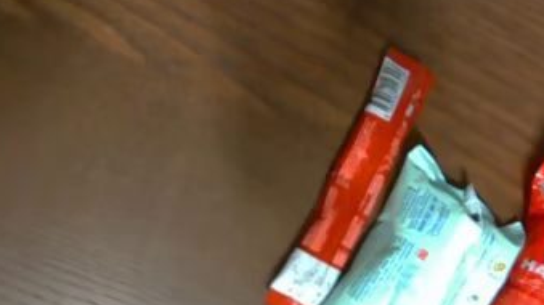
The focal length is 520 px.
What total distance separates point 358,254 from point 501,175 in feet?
0.32

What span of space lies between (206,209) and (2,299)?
4.42 inches

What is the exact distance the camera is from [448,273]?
0.26 metres

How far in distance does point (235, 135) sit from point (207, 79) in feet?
0.11

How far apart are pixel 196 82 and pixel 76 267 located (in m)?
0.12

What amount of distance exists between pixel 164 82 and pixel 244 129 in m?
0.05

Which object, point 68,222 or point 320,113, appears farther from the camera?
point 320,113

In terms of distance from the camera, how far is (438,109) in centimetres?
29.8

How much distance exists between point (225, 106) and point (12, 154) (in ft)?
0.37

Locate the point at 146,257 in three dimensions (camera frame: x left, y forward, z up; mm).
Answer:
(65, 270, -55)

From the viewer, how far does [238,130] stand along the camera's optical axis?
0.929ft

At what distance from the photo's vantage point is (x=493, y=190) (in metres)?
0.30

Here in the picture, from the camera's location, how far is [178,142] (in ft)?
0.92

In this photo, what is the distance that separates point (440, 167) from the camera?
0.29 metres

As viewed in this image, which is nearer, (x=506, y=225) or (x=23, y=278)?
(x=23, y=278)

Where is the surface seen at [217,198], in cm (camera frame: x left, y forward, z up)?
(2.9, 27.8, -2.5)

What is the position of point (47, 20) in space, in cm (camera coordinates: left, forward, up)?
(11.7, 27.8, 6.9)

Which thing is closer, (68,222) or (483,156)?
(68,222)

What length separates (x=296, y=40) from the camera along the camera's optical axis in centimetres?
29.2

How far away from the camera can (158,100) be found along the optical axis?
11.02 inches

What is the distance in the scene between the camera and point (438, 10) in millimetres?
304
